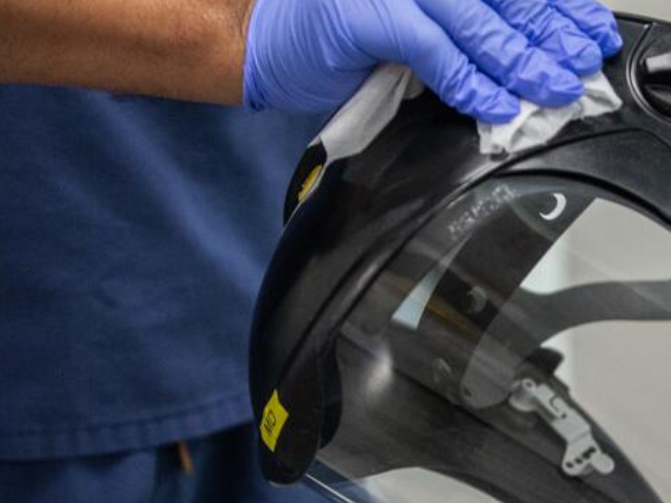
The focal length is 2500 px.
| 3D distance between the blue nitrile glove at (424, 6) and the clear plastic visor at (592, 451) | 0.221 metres. |
